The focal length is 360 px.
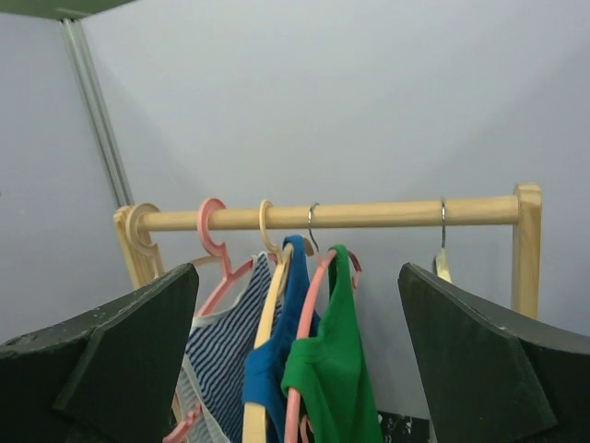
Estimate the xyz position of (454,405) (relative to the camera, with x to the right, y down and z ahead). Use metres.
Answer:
(0.042, 0.049, 0.097)

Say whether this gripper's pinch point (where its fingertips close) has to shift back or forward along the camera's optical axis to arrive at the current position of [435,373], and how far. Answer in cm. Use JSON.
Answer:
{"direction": "back", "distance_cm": 3.9}

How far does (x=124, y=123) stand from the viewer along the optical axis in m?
0.808

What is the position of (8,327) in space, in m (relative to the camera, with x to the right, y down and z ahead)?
(-0.537, 0.188, 0.661)

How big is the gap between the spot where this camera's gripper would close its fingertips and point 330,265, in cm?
35.7

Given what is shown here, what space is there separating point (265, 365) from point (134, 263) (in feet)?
0.957

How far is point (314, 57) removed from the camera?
61.1cm

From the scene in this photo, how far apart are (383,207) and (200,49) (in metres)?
0.514

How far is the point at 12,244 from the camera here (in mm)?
669

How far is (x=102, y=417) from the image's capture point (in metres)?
0.080

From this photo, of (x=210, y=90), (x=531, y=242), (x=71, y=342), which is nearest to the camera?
(x=71, y=342)

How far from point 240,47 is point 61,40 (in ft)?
1.357

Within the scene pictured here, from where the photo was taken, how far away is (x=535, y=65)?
50.7cm

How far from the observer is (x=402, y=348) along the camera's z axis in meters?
0.748

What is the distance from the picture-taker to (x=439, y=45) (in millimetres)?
541

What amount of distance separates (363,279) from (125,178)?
604 millimetres

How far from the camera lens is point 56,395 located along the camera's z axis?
2.56 inches

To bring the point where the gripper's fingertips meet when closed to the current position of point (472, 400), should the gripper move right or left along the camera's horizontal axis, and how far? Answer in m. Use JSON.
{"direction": "right", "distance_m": 0.044}

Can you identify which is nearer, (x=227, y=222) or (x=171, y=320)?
(x=171, y=320)

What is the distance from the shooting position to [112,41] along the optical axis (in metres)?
0.746

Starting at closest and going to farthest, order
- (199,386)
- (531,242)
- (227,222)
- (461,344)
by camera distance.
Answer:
1. (461,344)
2. (531,242)
3. (199,386)
4. (227,222)

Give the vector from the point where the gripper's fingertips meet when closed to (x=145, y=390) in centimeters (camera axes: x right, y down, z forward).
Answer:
(-4.2, 2.7, -4.8)

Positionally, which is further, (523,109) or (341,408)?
(523,109)

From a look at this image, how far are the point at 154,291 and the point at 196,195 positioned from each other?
720mm

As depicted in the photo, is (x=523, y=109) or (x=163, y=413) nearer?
(x=163, y=413)

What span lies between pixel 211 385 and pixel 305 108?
0.471m

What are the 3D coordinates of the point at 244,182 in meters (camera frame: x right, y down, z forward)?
(-0.111, -0.089, 0.746)
